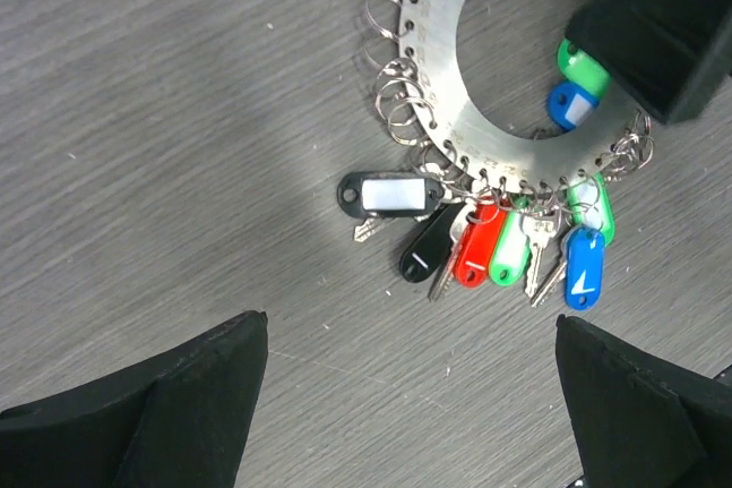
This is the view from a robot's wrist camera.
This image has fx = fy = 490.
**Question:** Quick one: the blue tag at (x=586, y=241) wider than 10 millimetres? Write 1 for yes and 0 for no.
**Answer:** 1

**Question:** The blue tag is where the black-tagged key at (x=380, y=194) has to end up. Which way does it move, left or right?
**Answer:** right

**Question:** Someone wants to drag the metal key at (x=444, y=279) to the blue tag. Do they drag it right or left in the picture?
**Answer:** right

